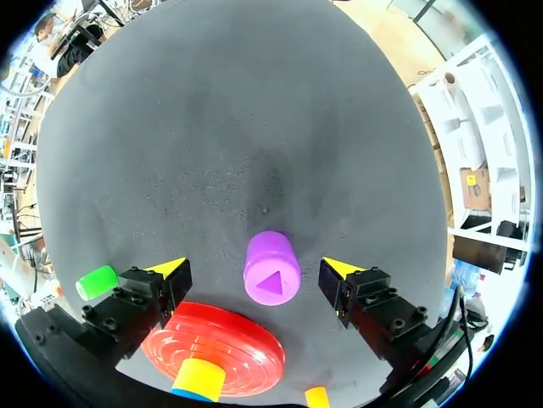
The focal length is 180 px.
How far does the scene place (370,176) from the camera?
0.420 ft

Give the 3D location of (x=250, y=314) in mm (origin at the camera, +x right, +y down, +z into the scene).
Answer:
(-9, 103, 135)

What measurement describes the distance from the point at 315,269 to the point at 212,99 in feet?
0.538

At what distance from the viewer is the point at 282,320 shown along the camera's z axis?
0.134 metres

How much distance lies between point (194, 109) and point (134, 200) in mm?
99

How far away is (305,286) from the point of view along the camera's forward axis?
133 mm

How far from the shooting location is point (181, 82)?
0.132 meters

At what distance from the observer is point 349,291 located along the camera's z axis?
6.5 cm

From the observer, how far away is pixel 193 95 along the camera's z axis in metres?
0.132

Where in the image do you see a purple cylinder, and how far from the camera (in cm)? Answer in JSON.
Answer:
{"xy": [271, 268], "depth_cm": 8.3}

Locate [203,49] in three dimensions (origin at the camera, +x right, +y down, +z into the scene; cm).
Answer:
(-6.0, -15.3, 13.0)

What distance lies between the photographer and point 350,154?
0.421ft

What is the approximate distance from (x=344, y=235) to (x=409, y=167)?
0.096 m

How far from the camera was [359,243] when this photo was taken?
0.426 ft

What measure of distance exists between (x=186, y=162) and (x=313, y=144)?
101mm
